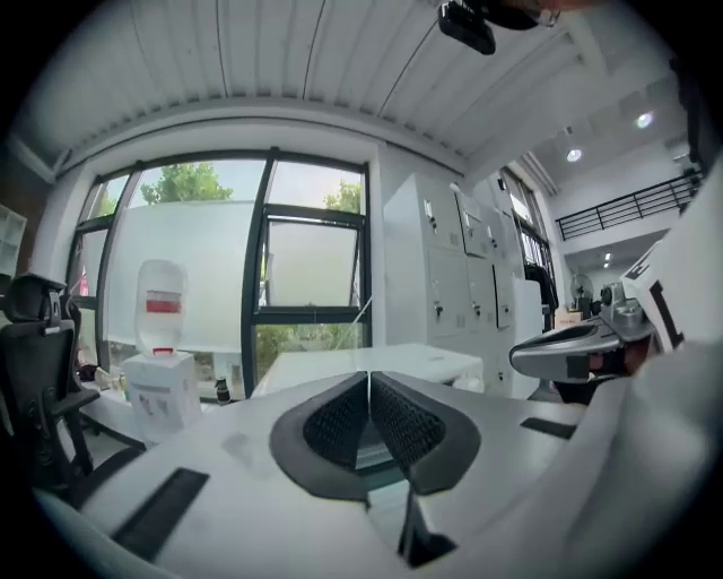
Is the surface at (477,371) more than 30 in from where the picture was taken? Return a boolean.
False
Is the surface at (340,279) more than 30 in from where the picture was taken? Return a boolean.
True
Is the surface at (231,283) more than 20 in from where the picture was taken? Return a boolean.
True
